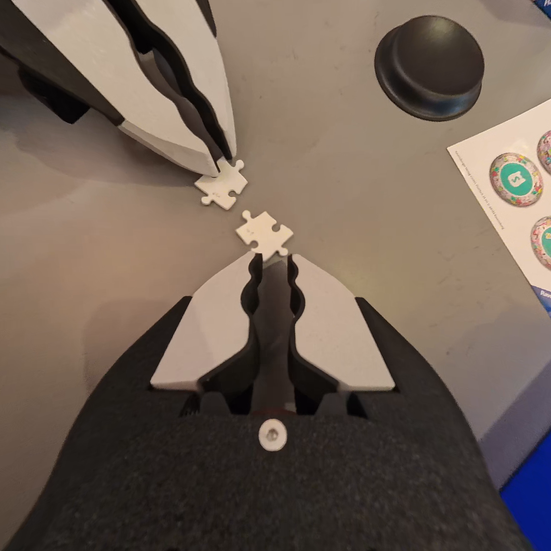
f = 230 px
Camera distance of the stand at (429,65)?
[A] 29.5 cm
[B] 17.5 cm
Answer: B
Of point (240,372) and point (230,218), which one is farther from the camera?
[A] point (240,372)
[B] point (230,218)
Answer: B
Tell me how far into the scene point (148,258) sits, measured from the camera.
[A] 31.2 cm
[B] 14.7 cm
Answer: B
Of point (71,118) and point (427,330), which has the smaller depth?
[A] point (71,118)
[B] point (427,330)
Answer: A
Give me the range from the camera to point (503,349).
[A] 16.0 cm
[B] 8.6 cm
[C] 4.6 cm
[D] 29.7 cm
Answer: A
